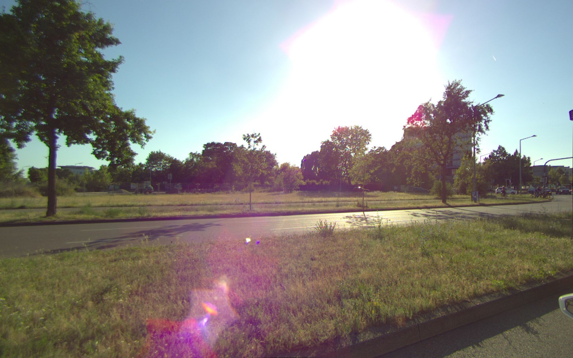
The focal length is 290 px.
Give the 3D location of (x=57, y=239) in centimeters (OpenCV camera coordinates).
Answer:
(-681, 164, 866)

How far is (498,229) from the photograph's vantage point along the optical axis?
8401mm

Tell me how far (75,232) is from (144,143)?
5913 millimetres

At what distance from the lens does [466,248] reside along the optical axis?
5732 millimetres

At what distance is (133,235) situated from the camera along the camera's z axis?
30.4 feet

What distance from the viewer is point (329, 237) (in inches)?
271

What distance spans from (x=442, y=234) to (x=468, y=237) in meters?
0.55

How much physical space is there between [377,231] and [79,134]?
13582mm

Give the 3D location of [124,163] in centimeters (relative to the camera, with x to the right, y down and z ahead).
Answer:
(-851, -90, 1519)

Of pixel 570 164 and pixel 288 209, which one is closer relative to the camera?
pixel 570 164

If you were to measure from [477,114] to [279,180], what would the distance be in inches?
1918

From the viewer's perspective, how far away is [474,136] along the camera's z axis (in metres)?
27.4

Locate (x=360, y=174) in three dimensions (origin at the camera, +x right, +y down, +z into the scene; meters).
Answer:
(5.70, -0.48, 23.25)

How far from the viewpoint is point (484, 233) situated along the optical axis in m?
7.45

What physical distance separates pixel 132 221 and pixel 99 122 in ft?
17.9

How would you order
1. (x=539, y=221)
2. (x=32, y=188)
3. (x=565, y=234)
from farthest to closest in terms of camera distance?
(x=32, y=188), (x=539, y=221), (x=565, y=234)

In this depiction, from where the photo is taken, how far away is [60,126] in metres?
13.2

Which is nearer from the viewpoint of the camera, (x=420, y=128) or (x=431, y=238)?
(x=431, y=238)

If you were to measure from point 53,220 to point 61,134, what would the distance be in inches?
166

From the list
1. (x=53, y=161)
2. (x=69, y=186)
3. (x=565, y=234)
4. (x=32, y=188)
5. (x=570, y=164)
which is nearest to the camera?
(x=565, y=234)

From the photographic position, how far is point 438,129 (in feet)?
88.1

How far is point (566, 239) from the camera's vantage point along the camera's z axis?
6719 mm
